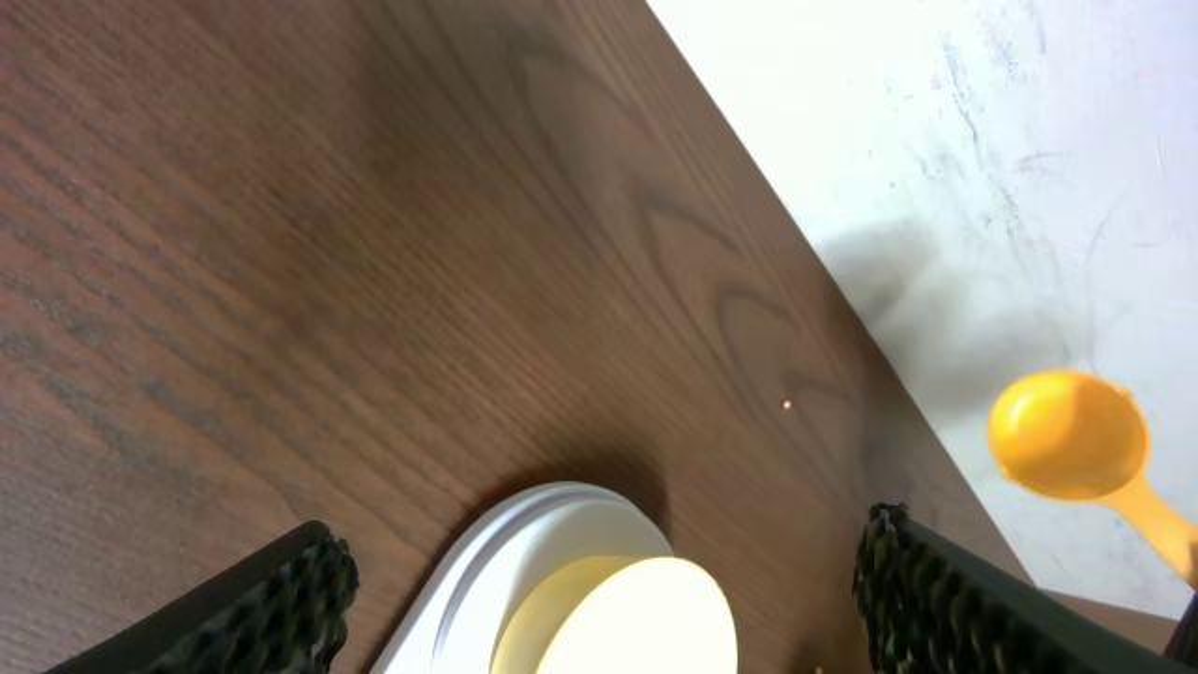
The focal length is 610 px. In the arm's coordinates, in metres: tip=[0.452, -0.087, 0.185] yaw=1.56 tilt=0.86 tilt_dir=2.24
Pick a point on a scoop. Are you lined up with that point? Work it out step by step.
Scoop: at (1067, 420)
Going straight down, the gripper lands at: (275, 433)
Gap right in the picture ≈ 0.305 m
Gap up in the picture ≈ 0.003 m
Picture right, in the arm's axes = (cos(yaw), sin(yaw)) = (cos(1.56), sin(1.56)) = (0.011, 1.000)
Picture up, in the arm's axes = (-sin(yaw), cos(yaw)) = (-1.000, 0.011)
Move = gap right × picture right + gap up × picture up = 0.305 × (0.011, 1.000) + 0.003 × (-1.000, 0.011) = (0.000, 0.305) m
New position = tip + move = (0.452, -0.087) + (0.000, 0.305) = (0.452, 0.218) m
Length of the move = √(0.000² + 0.305²) = 0.305 m
Lined up (within 0.02 m)? 0.305 ≥ 0.02, so no
